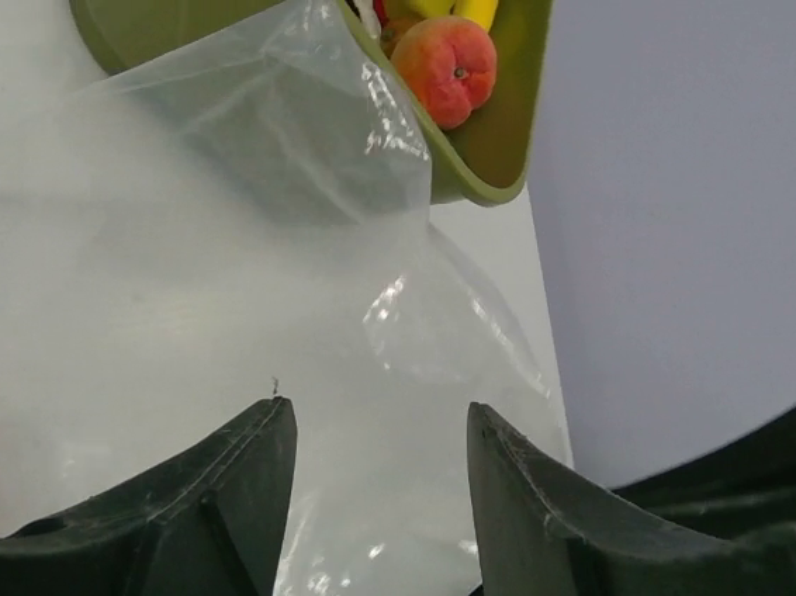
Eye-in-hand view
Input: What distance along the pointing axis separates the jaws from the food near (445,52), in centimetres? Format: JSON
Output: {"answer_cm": 34}
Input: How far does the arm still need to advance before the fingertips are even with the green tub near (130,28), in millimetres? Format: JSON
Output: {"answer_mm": 251}
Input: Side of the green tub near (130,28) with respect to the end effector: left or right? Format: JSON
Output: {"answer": "left"}
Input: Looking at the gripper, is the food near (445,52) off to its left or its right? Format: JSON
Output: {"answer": "right"}
